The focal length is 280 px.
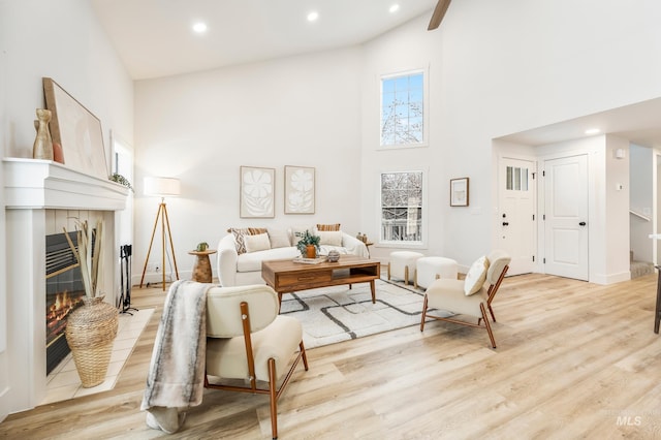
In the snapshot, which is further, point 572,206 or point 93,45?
point 572,206

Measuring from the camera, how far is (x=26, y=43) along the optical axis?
1710 millimetres

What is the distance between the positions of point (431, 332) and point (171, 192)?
12.4 feet

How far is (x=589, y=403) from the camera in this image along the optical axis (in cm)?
159

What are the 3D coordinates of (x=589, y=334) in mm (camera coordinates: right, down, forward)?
(2316, 1022, 2473)

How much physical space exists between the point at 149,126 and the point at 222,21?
1966 mm

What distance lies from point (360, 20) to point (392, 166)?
8.47 ft

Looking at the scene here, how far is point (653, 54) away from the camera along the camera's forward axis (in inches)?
110

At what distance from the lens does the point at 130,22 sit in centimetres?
306

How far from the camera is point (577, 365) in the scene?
6.50 feet

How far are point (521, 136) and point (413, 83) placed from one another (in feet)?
7.50

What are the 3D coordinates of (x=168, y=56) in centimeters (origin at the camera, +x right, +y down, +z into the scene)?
(-227, -230, 388)

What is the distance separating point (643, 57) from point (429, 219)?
10.8 ft

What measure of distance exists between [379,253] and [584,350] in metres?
3.59

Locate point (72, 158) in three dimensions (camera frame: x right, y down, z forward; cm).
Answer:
(-201, -48, 215)

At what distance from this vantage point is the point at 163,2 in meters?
2.91

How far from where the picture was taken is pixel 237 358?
4.62 ft

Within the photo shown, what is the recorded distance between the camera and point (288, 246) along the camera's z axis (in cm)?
474

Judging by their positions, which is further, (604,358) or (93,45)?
(93,45)

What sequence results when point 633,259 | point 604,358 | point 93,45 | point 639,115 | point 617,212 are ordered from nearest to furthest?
point 604,358, point 93,45, point 639,115, point 617,212, point 633,259

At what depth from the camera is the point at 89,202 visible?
2.09 metres

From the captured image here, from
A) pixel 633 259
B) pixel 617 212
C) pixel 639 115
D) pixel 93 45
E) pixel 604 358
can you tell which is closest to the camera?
pixel 604 358

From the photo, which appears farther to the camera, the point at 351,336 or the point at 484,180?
the point at 484,180
